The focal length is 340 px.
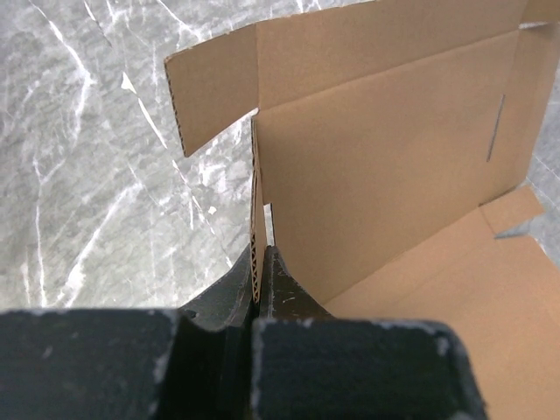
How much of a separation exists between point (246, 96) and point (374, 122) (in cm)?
7.7

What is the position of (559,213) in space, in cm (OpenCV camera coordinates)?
(24.1, 0.1, 29.0)

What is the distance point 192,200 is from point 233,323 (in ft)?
0.779

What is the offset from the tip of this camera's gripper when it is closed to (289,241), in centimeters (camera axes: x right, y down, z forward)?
(1.1, -0.3, 2.2)

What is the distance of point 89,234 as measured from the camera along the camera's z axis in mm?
286

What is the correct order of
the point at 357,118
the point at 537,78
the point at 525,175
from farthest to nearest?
the point at 525,175 > the point at 537,78 > the point at 357,118

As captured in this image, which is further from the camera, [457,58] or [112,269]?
[112,269]

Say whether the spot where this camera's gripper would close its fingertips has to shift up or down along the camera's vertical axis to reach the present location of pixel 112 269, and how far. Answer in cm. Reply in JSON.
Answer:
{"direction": "down", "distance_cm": 2.8}

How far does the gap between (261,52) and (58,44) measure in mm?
353

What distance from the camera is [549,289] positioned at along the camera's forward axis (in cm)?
26.2

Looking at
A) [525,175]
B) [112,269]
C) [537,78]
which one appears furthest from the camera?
[525,175]

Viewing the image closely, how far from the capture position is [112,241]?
284 millimetres

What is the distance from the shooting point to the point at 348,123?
0.502 feet

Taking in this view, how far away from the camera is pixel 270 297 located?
0.288 feet

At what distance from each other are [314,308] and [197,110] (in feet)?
0.204

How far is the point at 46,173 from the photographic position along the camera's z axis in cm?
30.4

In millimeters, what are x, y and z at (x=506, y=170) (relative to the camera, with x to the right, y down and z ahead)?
(183, -34, 273)

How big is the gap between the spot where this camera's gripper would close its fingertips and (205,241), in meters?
0.146

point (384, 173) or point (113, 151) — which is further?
point (113, 151)

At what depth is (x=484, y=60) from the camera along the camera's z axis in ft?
0.613

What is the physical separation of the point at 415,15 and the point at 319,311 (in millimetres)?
132

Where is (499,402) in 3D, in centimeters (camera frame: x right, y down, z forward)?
(15.0, 12.9, 23.0)

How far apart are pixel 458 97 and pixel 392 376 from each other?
0.660ft

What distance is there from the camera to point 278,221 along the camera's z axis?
158 millimetres

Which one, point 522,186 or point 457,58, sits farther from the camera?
point 522,186

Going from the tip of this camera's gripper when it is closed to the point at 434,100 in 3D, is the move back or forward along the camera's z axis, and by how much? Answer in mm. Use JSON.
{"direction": "forward", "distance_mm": 31}

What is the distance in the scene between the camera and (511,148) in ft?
0.842
